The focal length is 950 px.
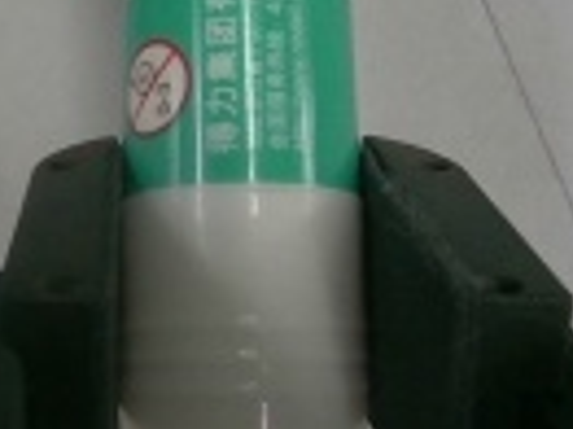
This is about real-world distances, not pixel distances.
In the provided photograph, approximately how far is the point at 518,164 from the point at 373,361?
0.258 feet

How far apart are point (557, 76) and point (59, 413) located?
0.112 metres

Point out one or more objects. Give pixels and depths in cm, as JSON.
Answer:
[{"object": "glue stick", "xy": [238, 37], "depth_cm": 7.9}]

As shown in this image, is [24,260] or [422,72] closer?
[24,260]

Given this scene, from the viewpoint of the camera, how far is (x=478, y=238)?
0.251ft

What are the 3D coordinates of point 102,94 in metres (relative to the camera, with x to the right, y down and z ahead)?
(-0.031, -0.020, 0.156)

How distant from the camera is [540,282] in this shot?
0.237ft

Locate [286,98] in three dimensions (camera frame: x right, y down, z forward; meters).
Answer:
(0.000, -0.010, 0.079)

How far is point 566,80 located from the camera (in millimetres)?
157

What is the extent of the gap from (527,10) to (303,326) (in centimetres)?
9.9

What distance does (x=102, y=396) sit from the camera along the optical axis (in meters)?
0.068

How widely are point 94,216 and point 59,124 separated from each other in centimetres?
8.2

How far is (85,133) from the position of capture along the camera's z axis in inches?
6.09

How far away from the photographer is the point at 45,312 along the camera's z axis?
66 mm

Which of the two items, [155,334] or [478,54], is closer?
[155,334]

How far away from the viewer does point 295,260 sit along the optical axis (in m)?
0.078

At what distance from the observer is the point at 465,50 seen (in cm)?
15.8
